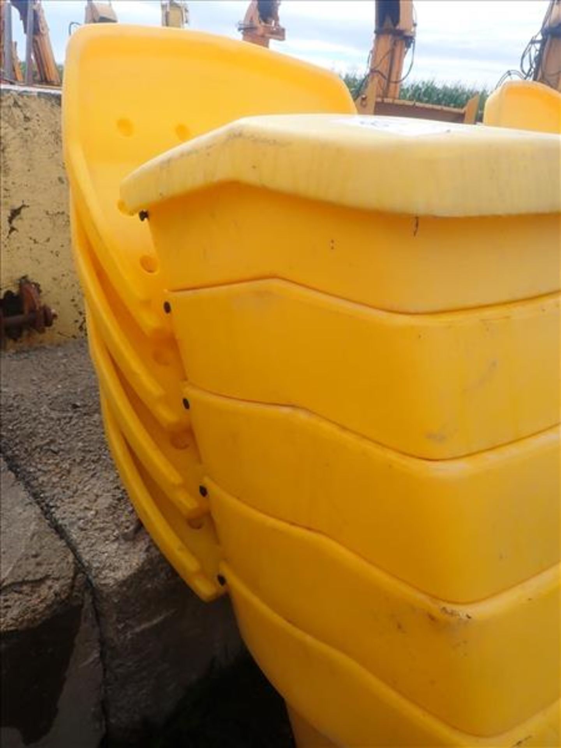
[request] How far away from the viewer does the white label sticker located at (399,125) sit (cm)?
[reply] Roughly 152.6 centimetres
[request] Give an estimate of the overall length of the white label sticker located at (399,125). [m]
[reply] Roughly 0.190 metres
